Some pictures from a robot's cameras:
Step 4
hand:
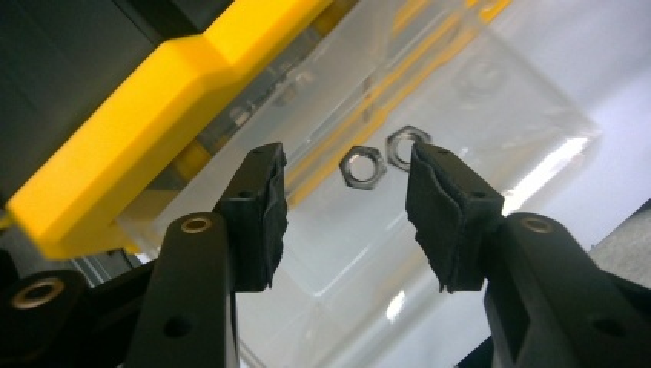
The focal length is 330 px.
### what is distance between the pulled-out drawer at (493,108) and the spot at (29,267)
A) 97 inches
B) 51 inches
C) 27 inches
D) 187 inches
C) 27 inches

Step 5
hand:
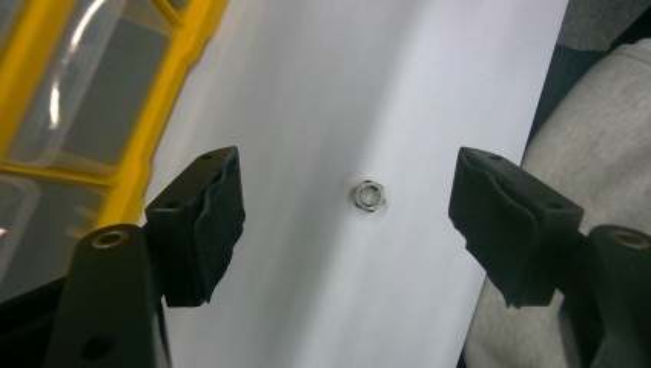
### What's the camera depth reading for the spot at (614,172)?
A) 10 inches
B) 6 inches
A) 10 inches

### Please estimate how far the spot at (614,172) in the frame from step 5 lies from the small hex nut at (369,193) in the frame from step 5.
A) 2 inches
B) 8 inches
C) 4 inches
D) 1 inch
B) 8 inches

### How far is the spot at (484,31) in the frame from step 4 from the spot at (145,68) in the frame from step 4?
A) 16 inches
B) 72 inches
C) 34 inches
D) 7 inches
A) 16 inches

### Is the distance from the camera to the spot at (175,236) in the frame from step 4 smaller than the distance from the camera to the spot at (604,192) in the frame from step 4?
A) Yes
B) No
A) Yes

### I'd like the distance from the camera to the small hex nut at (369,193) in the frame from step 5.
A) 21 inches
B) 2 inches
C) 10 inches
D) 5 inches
C) 10 inches

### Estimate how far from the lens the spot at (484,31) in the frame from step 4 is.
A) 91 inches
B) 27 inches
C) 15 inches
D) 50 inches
C) 15 inches

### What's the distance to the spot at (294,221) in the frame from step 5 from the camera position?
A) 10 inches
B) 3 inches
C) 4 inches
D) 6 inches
A) 10 inches

